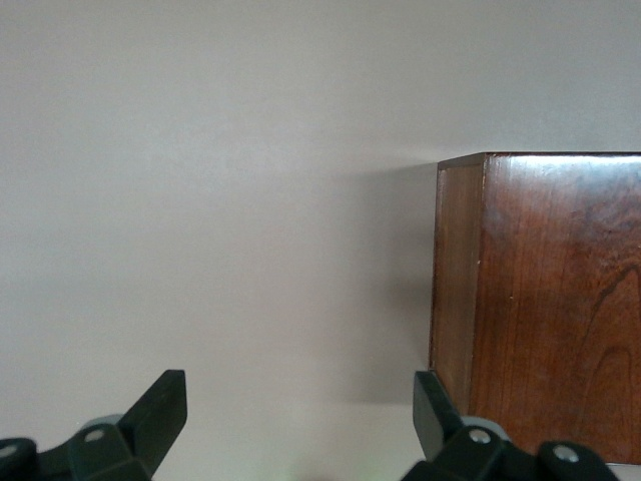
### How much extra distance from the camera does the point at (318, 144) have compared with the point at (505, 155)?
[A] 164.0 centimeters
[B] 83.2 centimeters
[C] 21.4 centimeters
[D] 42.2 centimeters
[C]

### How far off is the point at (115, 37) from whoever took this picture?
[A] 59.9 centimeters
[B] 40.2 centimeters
[A]

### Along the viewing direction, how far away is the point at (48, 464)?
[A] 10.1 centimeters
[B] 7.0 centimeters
[A]

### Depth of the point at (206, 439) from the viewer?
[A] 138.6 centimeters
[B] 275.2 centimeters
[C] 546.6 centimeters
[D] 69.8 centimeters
[D]

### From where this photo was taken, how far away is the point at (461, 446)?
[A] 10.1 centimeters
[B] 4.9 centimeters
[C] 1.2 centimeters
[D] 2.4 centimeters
[A]

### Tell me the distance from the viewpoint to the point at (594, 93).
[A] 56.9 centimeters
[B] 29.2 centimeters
[A]

